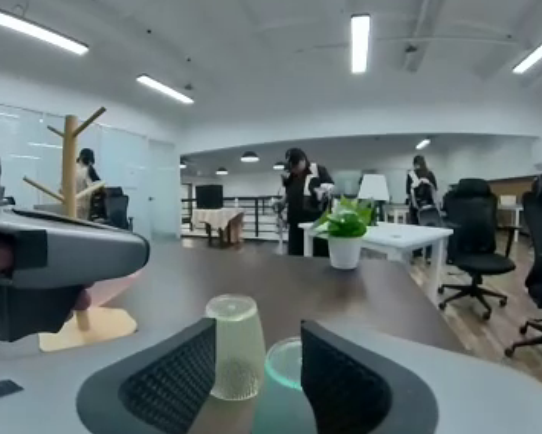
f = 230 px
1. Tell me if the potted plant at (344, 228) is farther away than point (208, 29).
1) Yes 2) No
2)
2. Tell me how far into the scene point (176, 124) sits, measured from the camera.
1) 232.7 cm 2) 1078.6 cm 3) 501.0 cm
3)
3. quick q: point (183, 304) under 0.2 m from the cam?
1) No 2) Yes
1)
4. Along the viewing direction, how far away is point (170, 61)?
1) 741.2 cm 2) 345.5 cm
2)
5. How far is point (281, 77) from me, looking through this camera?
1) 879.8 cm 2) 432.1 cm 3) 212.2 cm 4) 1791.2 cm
2)
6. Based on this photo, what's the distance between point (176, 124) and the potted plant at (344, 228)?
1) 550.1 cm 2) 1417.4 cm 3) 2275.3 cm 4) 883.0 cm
1)
